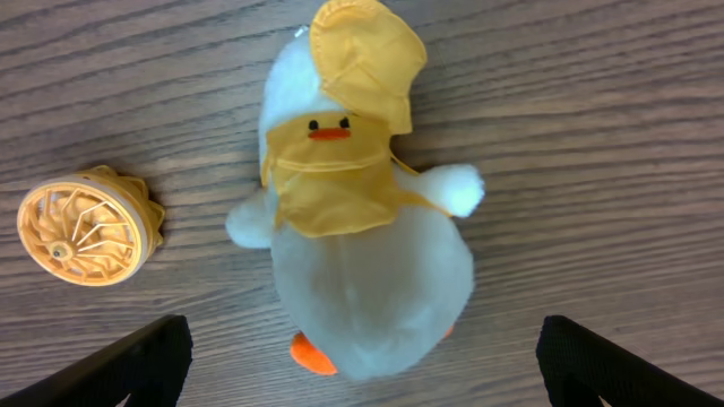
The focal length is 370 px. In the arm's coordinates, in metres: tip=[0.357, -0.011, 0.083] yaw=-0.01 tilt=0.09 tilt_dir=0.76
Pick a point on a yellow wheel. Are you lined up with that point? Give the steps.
Yellow wheel: at (88, 216)
Spot straight below the gripper: (356, 317)
Error right in the image ≈ -0.108 m
Error up in the image ≈ 0.007 m
Image right, in the arm's axes = (cos(yaw), sin(yaw)) = (cos(-0.01), sin(-0.01)) = (1.000, -0.010)
Image up, in the arm's axes = (-sin(yaw), cos(yaw)) = (0.010, 1.000)
Move = error right * image right + error up * image up = -0.108 * (1.000, -0.010) + 0.007 * (0.010, 1.000) = (-0.108, 0.008) m
New position = tip + move = (0.357, -0.011) + (-0.108, 0.008) = (0.249, -0.003) m
Length of the move = sqrt((-0.108)^2 + 0.008^2) = 0.108 m
Lined up (within 0.02 m)? 0.108 >= 0.02, so no
